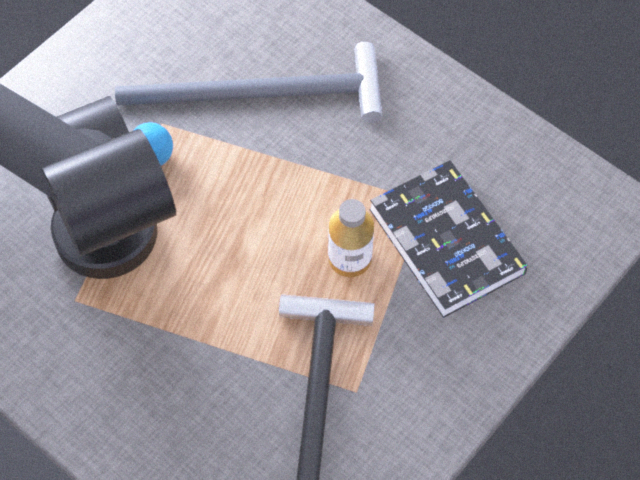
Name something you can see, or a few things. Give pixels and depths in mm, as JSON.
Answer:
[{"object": "bottle", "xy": [350, 239], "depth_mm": 1441}]

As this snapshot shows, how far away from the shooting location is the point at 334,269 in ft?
4.970

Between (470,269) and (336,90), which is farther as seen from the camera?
(336,90)

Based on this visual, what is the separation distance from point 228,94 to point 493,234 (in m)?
0.388

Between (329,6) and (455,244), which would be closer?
(455,244)

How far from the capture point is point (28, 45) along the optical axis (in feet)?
8.974

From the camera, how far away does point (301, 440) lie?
1398mm

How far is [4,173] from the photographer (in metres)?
1.586

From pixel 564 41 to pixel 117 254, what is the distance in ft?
5.045

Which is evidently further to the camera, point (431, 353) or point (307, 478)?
point (431, 353)

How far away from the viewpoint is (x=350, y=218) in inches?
55.98

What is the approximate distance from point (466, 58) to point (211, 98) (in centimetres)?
120.4

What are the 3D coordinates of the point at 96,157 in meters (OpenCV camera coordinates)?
(-0.217, -0.080, 1.223)

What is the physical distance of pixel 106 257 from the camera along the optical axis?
1488 millimetres

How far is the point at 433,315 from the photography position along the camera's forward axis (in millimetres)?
1491

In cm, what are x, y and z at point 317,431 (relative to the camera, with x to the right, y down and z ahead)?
(-0.3, 21.2, 139.5)

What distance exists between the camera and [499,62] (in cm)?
271.5

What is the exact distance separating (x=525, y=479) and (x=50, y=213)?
110.1 centimetres
